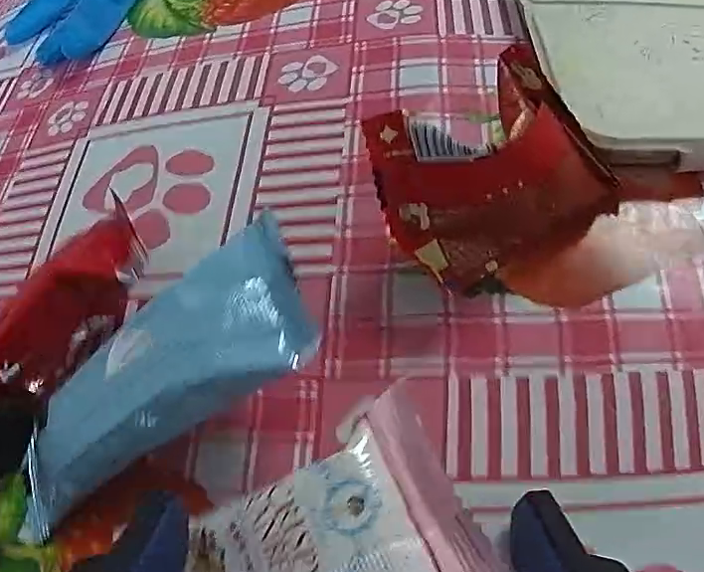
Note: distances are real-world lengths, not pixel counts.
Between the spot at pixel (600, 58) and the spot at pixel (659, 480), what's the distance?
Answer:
0.120 m
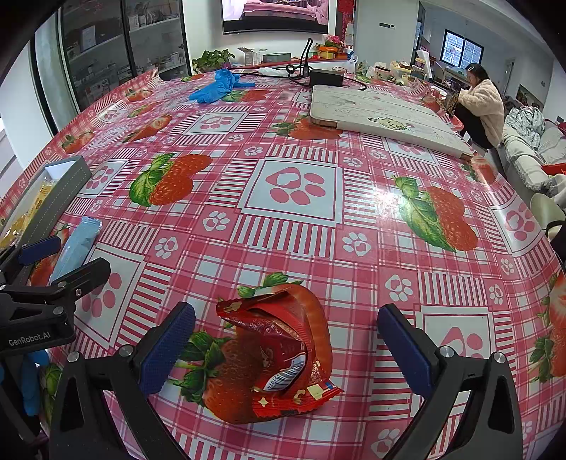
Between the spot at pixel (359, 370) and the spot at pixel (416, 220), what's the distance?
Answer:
0.118 m
